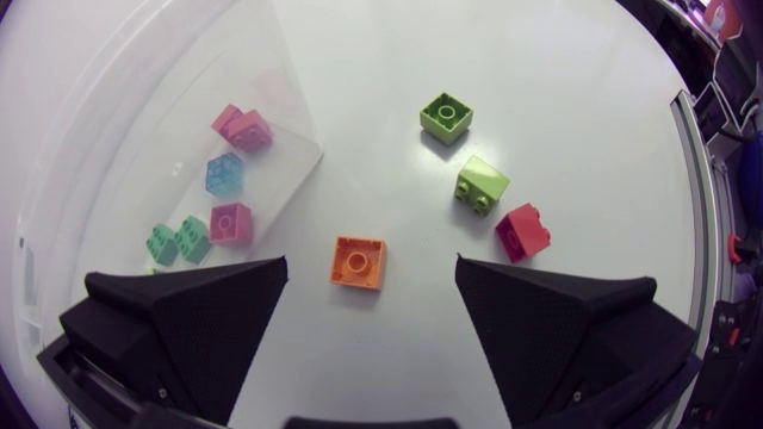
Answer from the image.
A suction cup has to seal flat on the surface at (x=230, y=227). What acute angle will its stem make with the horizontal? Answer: 4 deg
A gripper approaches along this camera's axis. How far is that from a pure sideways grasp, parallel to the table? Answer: 70 deg
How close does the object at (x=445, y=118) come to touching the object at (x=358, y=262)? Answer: 9.2cm
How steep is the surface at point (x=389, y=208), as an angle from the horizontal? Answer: 0 deg
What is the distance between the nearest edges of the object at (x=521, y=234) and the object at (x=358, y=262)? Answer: 8.0cm
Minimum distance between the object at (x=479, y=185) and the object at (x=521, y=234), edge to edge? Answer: 1.1cm
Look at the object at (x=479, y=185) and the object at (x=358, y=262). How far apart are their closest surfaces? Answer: 6.0cm
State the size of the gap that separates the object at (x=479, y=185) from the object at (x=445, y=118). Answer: 3.0cm
